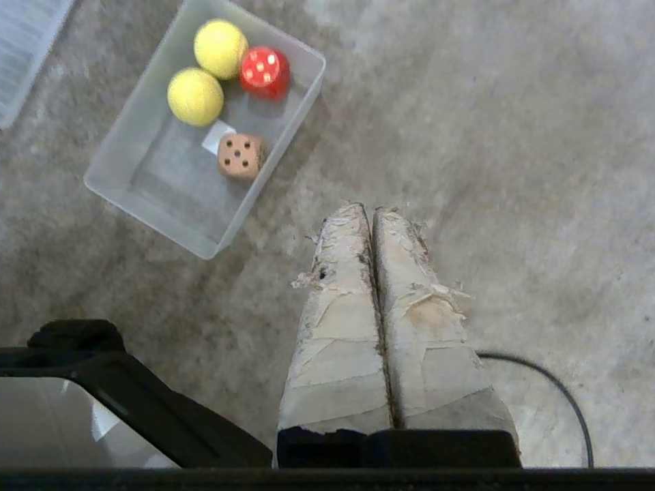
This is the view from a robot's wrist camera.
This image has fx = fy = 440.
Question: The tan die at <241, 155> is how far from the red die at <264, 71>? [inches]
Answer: 4.1 inches

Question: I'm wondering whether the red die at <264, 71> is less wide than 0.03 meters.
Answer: No

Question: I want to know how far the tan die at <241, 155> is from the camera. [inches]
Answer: 20.5 inches

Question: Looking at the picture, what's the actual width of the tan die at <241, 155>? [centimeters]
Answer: 5.7 centimeters

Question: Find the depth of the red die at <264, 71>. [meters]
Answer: 0.517 meters

